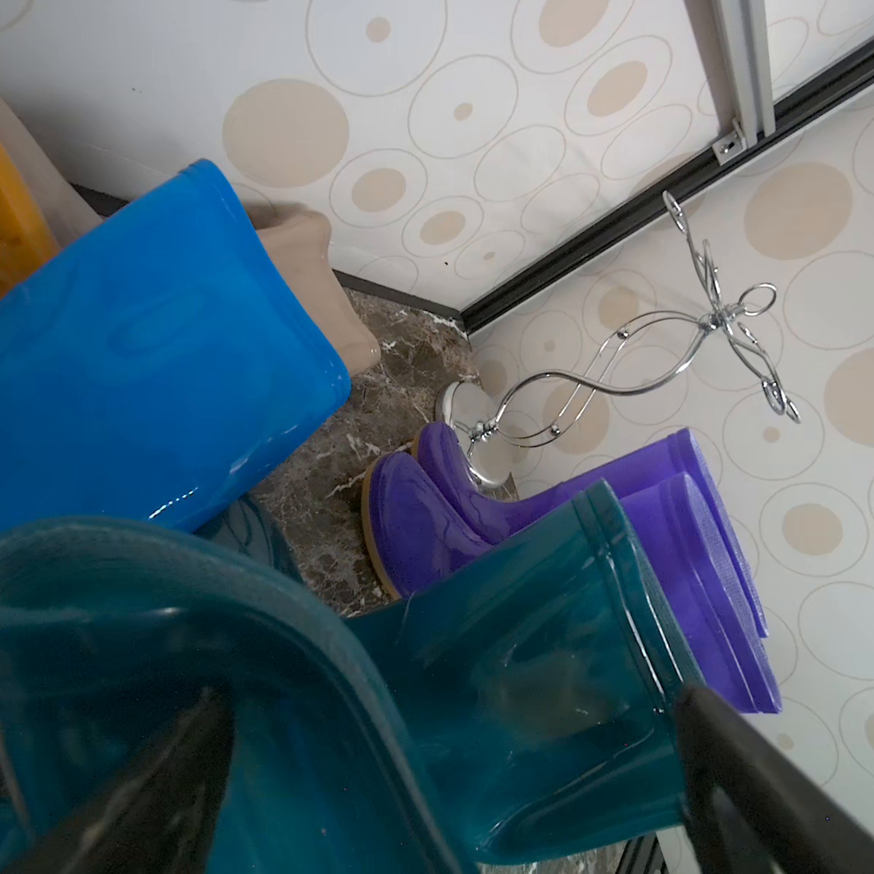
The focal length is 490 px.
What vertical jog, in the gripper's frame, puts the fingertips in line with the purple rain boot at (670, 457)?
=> Down by 4.2 inches.
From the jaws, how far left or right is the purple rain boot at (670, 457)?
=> Right by 7.2 inches.
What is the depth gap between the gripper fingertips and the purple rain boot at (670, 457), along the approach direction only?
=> Approx. 11.4 inches.
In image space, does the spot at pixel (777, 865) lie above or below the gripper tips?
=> Below.
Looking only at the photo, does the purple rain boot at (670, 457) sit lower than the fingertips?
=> No.
